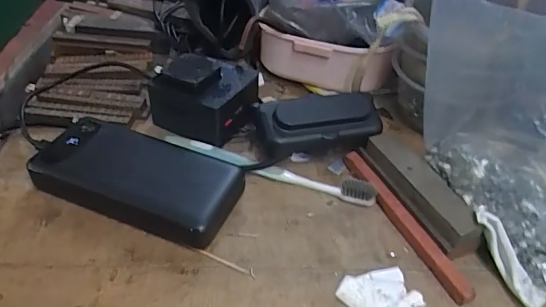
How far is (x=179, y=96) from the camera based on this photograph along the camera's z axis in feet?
1.270

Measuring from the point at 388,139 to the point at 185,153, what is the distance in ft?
0.554

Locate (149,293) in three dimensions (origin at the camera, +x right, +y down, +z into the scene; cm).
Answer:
(-8.0, 9.1, 29.3)

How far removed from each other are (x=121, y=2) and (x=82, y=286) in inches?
15.13

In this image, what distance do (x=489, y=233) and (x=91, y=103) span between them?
352mm

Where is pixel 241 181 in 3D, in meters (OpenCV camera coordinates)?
(-0.024, 0.022, 0.348)

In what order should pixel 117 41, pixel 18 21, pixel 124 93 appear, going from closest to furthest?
pixel 124 93, pixel 117 41, pixel 18 21

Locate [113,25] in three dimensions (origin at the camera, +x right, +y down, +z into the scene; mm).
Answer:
(-177, -142, 497)

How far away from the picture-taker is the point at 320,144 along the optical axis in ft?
1.246

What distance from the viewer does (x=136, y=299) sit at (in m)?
0.290

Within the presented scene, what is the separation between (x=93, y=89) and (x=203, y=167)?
16.5cm

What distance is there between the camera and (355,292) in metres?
0.296

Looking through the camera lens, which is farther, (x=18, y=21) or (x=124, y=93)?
(x=18, y=21)

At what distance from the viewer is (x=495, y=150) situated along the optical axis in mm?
373

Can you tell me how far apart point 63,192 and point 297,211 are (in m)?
0.180

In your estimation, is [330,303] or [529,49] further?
[529,49]

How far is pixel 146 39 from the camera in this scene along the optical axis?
0.509 m

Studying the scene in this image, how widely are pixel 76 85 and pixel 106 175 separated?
6.00 inches

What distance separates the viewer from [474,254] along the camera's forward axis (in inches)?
12.94

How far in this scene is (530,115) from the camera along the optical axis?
274 mm

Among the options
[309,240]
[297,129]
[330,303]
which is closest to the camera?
[330,303]

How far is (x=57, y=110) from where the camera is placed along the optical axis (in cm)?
41.5

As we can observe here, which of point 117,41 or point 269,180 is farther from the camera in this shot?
point 117,41
